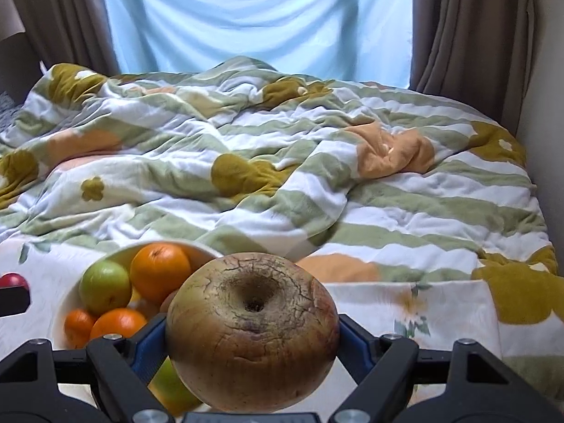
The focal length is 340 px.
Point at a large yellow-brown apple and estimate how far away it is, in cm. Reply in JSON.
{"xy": [252, 332], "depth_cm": 10.4}
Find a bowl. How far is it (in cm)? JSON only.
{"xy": [66, 310], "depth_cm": 29.6}
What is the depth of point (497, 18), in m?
0.727
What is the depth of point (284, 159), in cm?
75.6
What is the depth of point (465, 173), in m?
0.662
